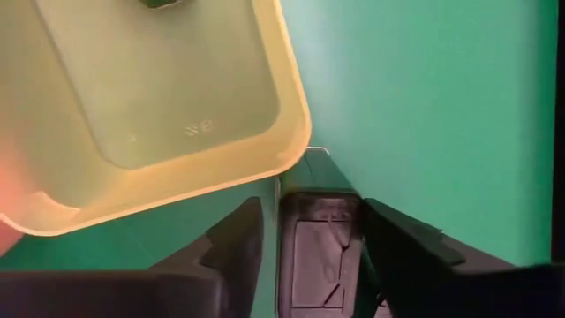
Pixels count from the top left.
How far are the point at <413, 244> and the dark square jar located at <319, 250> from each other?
~1.7 in
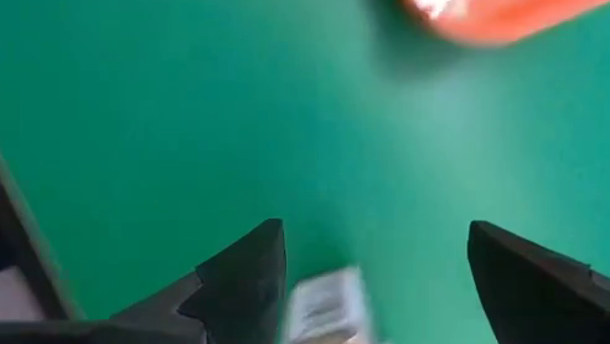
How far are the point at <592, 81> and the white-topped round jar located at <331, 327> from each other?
~8.5 in
